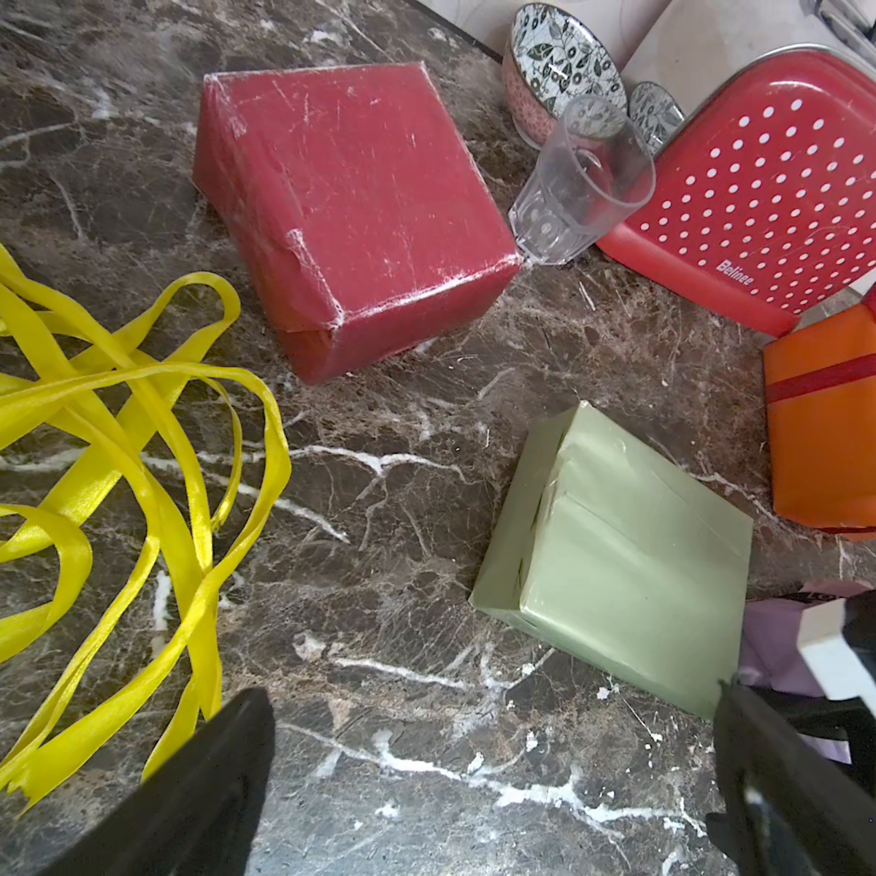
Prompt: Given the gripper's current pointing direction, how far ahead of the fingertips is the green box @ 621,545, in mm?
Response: Approximately 172 millimetres.

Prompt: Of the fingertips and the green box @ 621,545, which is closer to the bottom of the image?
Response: The fingertips are closer to the bottom edge than the green box @ 621,545.

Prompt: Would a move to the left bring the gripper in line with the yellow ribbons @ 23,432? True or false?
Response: true

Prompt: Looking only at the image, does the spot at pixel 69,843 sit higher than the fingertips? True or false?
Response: False.

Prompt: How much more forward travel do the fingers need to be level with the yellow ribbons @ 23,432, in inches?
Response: I'd say 5.3 inches.

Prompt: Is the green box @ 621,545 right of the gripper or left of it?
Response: Confirmed: right.

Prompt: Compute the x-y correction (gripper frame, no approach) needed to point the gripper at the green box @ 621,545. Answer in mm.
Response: The gripper should go 78 millimetres right and 99 millimetres down.

